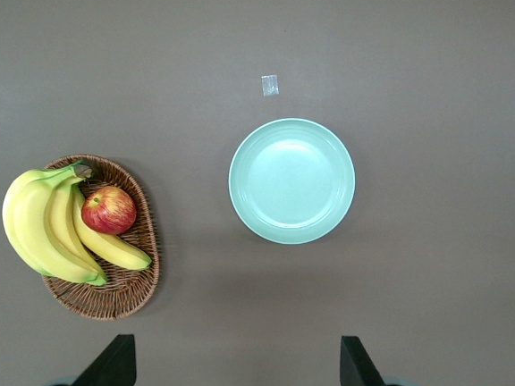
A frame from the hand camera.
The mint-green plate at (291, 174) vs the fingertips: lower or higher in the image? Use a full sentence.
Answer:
The mint-green plate at (291, 174) is higher in the image.
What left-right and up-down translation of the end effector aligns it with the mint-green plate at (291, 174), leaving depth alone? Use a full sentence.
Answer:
The gripper is lined up with the mint-green plate once it moves 58 mm right and 87 mm up.
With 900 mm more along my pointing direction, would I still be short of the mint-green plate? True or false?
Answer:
False.
